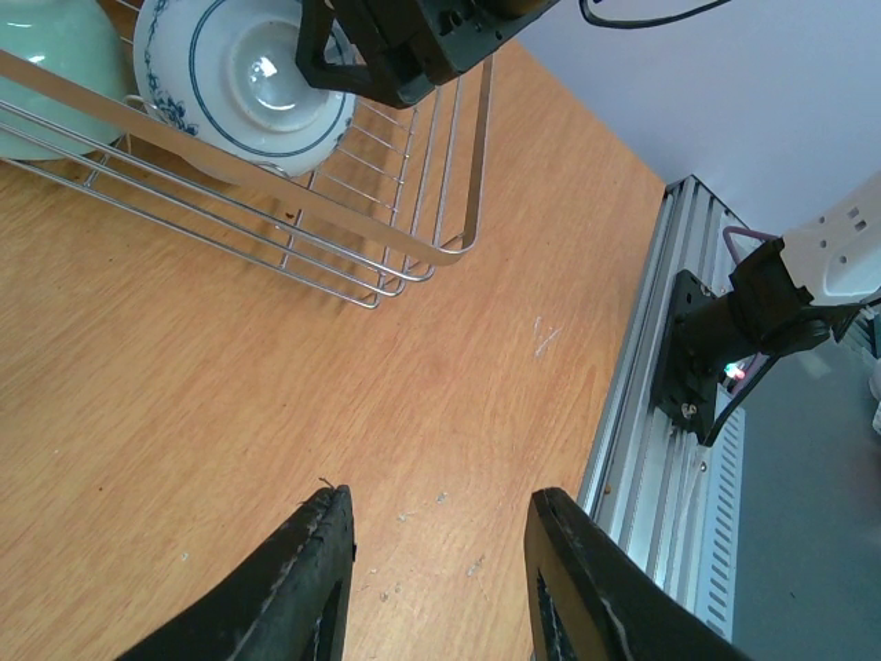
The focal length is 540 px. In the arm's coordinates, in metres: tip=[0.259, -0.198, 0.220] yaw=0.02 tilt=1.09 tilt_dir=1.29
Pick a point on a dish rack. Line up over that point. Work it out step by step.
Dish rack: pixel (408, 171)
Where the gripper would land: (219, 601)
Error right in the picture: about 0.081 m
Error up in the picture: about 0.329 m
Picture right, in the arm's axes = (cos(yaw), sin(yaw)) = (cos(0.02), sin(0.02)) = (1.000, 0.020)
Picture up, in the arm's axes = (-sin(yaw), cos(yaw)) = (-0.020, 1.000)
Move = error right * picture right + error up * picture up = 0.081 * (1.000, 0.020) + 0.329 * (-0.020, 1.000) = (0.074, 0.331) m
Target = tip + move = (0.259, -0.198) + (0.074, 0.331) = (0.333, 0.133) m
Distance to move = sqrt(0.074^2 + 0.331^2) = 0.339 m
Lined up before moving (within 0.02 m)? 0.339 >= 0.02, so no
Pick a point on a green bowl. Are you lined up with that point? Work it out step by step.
Green bowl: pixel (69, 37)
Where the gripper would land: (219, 601)
Error right in the picture: about -0.138 m
Error up in the picture: about 0.240 m
Picture right, in the arm's axes = (cos(yaw), sin(yaw)) = (cos(0.02), sin(0.02)) = (1.000, 0.020)
Picture up, in the arm's axes = (-sin(yaw), cos(yaw)) = (-0.020, 1.000)
Move = error right * picture right + error up * picture up = -0.138 * (1.000, 0.020) + 0.240 * (-0.020, 1.000) = (-0.143, 0.237) m
Target = tip + move = (0.259, -0.198) + (-0.143, 0.237) = (0.116, 0.039) m
Distance to move = sqrt((-0.143)^2 + 0.237^2) = 0.277 m
Lined up (within 0.02 m)? 0.277 >= 0.02, so no
